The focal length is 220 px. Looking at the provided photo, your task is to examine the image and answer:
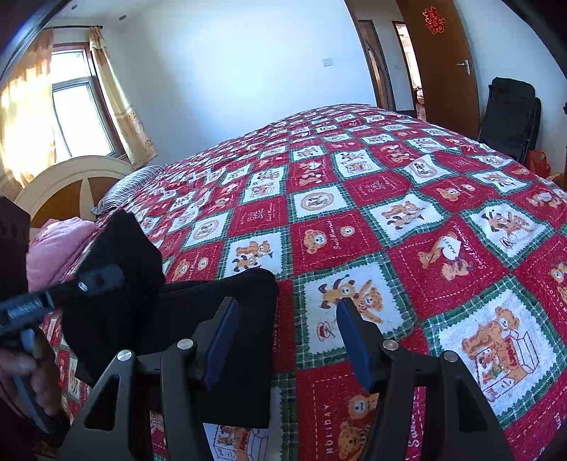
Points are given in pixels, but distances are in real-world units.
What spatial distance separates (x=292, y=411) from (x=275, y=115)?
2366 millimetres

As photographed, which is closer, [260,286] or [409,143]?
[260,286]

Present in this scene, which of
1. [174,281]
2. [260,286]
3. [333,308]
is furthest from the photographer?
[174,281]

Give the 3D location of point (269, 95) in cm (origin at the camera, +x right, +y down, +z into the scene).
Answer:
(-17.0, -151.3, 185.2)

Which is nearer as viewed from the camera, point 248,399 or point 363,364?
point 363,364

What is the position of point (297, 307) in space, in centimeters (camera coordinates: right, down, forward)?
(1.1, 5.6, 18.5)

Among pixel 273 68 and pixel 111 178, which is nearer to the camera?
pixel 111 178

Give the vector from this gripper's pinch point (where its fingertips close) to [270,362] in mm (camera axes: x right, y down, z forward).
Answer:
(-12, 51, 16)

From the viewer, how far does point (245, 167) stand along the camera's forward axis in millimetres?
557

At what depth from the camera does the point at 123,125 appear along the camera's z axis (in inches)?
52.35

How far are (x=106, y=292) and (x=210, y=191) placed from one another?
432 millimetres

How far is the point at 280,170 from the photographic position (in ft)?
1.53

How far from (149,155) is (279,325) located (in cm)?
206.5

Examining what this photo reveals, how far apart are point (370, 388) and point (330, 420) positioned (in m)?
0.07

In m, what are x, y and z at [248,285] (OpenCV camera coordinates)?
(-0.034, 0.038, 0.194)

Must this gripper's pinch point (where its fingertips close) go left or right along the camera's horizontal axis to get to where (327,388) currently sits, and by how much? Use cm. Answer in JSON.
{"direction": "right", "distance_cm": 2.7}

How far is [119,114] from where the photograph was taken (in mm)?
1258

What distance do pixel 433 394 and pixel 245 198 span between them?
1.344 feet

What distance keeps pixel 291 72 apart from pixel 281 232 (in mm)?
2214

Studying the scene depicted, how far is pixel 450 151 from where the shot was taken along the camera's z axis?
12.22 inches

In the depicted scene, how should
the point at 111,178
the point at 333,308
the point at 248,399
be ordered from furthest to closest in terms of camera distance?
the point at 111,178 → the point at 333,308 → the point at 248,399

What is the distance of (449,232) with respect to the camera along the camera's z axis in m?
0.16

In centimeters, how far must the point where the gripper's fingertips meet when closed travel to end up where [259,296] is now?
6.2

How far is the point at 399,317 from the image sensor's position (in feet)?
0.45

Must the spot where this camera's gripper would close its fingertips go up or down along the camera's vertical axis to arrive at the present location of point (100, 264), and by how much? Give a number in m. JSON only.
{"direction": "up", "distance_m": 0.020}

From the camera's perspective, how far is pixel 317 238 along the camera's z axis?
25.1 centimetres

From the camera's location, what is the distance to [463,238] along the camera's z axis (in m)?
0.15
